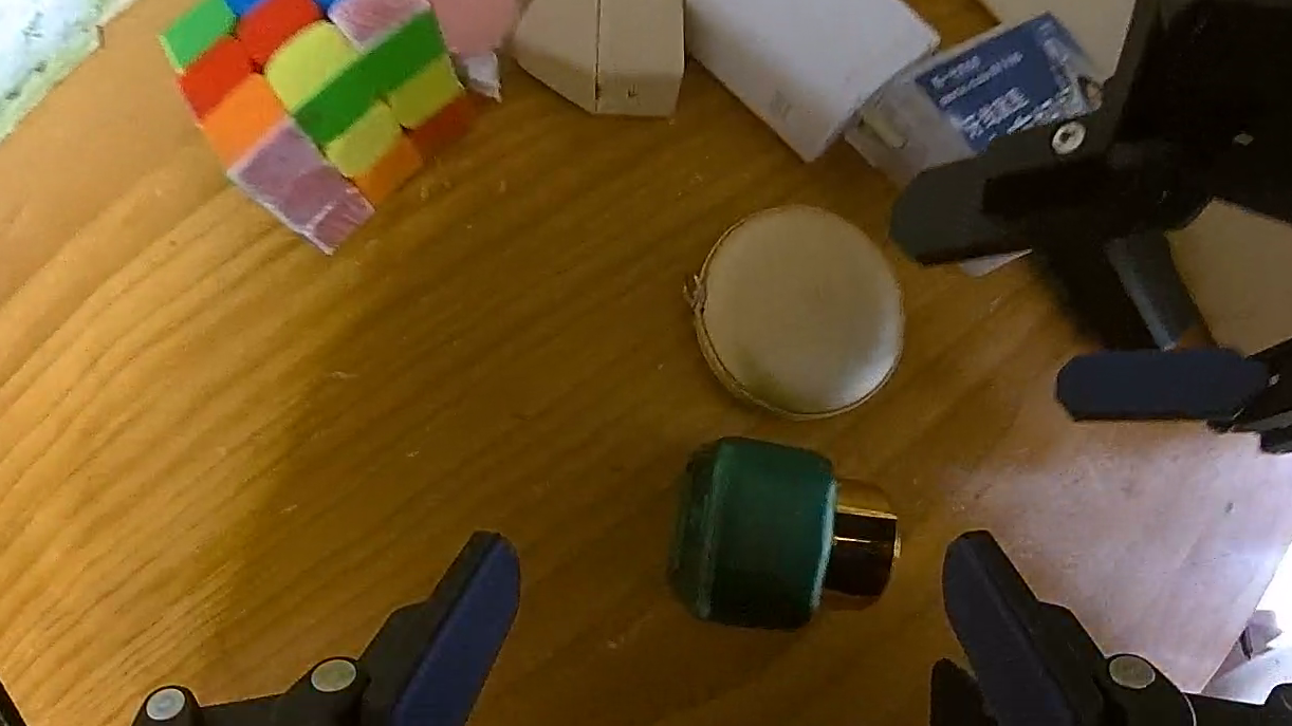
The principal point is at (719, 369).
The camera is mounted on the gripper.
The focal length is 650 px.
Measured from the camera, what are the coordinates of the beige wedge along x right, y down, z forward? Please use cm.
(-2.9, -9.0, 14.8)
